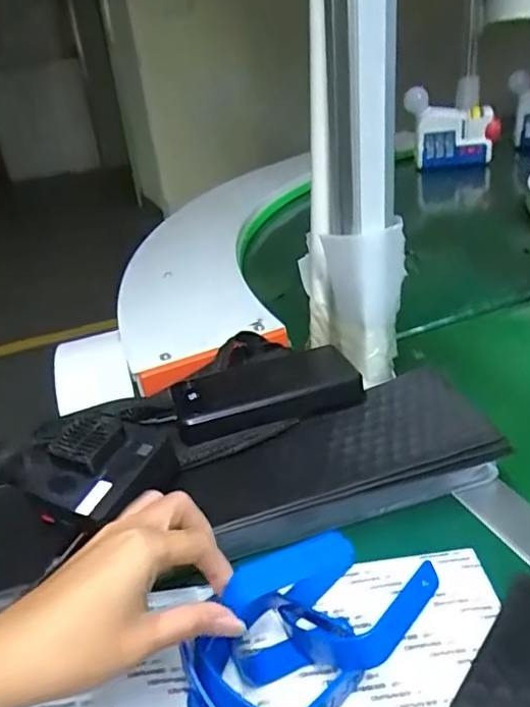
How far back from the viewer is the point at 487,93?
159.8 cm

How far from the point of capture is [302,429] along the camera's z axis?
0.452m

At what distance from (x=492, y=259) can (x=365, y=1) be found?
48.6 cm

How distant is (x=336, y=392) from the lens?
1.525 feet

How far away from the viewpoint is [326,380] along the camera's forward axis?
46.6 centimetres

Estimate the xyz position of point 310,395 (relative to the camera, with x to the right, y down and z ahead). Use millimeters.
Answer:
(37, 34, 459)

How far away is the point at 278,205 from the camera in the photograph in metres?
1.206

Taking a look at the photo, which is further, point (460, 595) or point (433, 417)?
point (433, 417)

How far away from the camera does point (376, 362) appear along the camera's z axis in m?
0.512

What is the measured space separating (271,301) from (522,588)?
1.723 ft

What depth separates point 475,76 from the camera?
5.053ft

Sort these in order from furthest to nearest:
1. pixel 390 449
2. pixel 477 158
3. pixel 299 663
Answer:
1. pixel 477 158
2. pixel 390 449
3. pixel 299 663

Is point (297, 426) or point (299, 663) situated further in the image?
point (297, 426)

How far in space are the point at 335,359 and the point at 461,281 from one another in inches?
15.65

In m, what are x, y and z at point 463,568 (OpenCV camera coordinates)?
(0.130, 0.141, 0.373)

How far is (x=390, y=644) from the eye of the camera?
0.300 metres

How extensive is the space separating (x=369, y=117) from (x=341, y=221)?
0.298ft

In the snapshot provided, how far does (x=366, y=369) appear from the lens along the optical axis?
0.512m

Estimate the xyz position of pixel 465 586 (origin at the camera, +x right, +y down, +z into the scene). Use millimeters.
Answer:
(127, 147, 361)

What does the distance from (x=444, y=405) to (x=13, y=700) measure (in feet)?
1.111

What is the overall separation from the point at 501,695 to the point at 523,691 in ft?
0.040

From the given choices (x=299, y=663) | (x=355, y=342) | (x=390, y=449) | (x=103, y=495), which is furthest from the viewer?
(x=355, y=342)

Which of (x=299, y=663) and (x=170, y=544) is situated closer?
(x=170, y=544)
